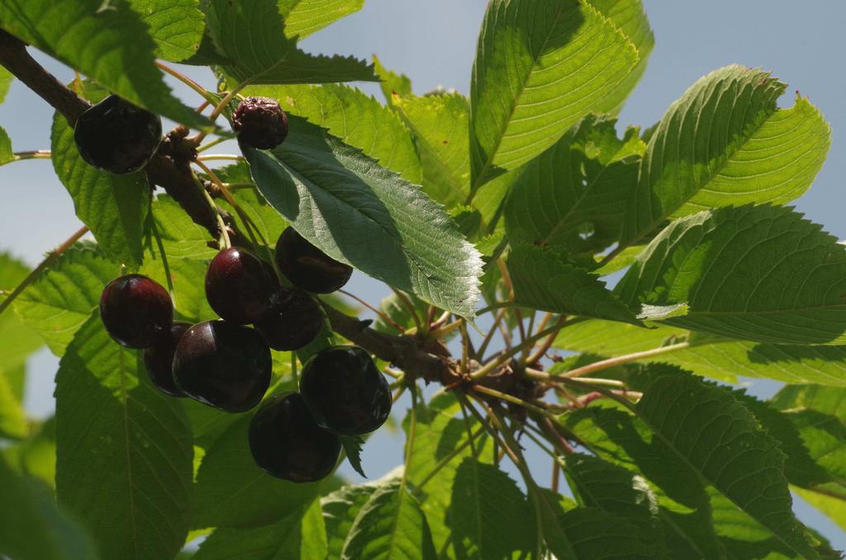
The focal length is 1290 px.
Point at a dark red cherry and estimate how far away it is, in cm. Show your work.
Pixel: (222, 365)
Opposite edges: (176, 347), (269, 383)
Apparent size = sqrt((269 - 176)^2 + (383 - 347)^2) = 100 px
Physical size ≈ 2.1 cm
Distance = focal length * physical size / apparent size = 1290 * 2.1 / 100 = 27.1 cm
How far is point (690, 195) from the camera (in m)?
0.333
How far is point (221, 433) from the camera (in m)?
0.356
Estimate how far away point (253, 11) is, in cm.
27.3
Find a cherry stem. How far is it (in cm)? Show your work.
Pixel: (235, 206)
Opposite edges: (196, 160), (265, 245)
Apparent size = sqrt((265 - 196)^2 + (245 - 160)^2) = 109 px
Physical size ≈ 2.5 cm
Distance = focal length * physical size / apparent size = 1290 * 2.5 / 109 = 29.6 cm
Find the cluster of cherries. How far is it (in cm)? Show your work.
Pixel: (243, 305)
Opposite edges: (107, 98), (334, 463)
Apparent size = sqrt((334 - 107)^2 + (463 - 98)^2) = 430 px
Physical size ≈ 9.4 cm
Distance = focal length * physical size / apparent size = 1290 * 9.4 / 430 = 28.2 cm
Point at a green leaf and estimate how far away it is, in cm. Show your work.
Pixel: (367, 216)
Opposite edges: (242, 147), (476, 291)
Apparent size = sqrt((476 - 242)^2 + (291 - 147)^2) = 275 px
Physical size ≈ 5.5 cm
Distance = focal length * physical size / apparent size = 1290 * 5.5 / 275 = 25.8 cm
